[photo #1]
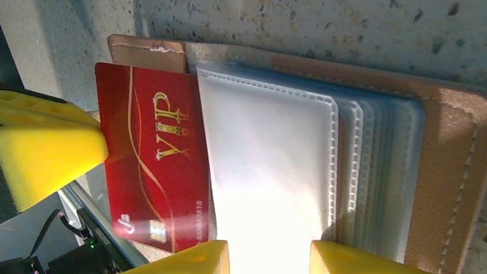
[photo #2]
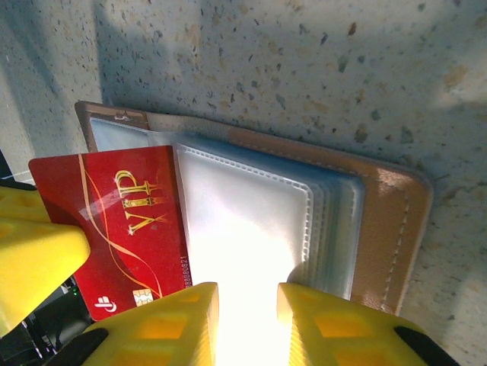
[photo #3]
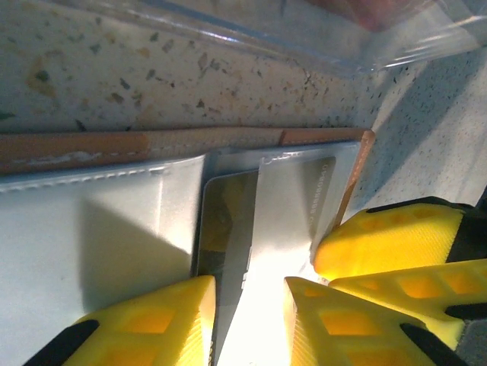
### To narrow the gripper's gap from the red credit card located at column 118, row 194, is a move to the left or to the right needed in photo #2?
Left.

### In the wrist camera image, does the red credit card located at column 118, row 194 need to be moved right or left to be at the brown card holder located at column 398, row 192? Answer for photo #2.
Right.

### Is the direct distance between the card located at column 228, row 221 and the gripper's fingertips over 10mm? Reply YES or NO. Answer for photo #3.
YES.

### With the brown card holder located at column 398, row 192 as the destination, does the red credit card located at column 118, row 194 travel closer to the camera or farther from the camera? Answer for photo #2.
Closer.

